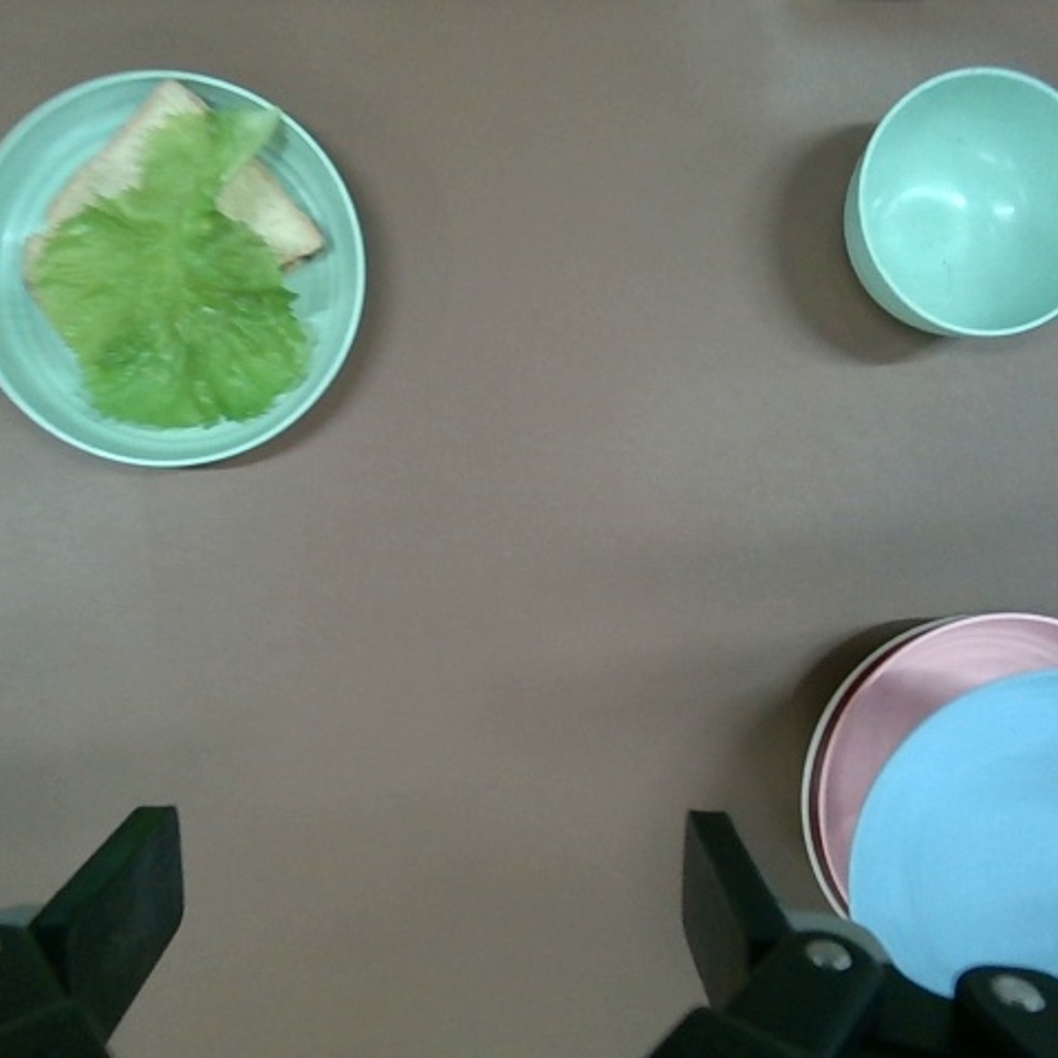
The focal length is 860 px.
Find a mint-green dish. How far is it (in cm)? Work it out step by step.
Pixel: (979, 203)
Endpoints: (978, 69), (978, 336)
Size in pixels = 336 − 69 = 267 px
True size ≈ 12.9 cm
Depth = focal length × true size ÷ size in pixels = 860 × 12.9 ÷ 267 = 41.6 cm
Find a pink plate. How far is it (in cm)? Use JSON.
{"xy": [935, 662], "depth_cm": 46.0}
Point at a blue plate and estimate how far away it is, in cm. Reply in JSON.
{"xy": [1019, 836], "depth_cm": 38.9}
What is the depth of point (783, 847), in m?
0.475
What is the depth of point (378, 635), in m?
0.456
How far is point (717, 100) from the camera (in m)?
0.463
